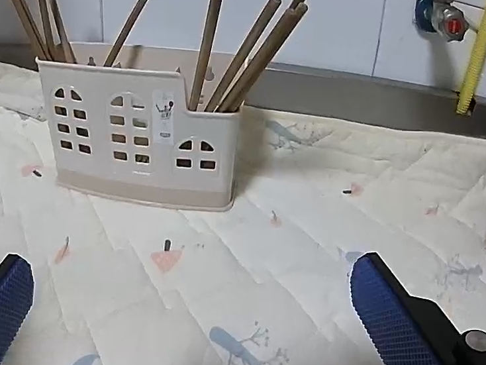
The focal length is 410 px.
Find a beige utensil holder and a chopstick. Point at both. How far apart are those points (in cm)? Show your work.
Beige utensil holder: at (125, 135), depth ≈ 37.3 cm
Chopstick: at (228, 75), depth ≈ 34.1 cm
Difference across the image ≈ 10.5 cm
Depth difference = 37.3 − 34.1 = 3.2 cm
Total distance = √(difference across the image² + depth difference²) = √(10.5² + 3.2²) = 11.0 cm
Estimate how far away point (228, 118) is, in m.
0.350
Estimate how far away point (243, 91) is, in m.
0.325
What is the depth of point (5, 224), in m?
0.367
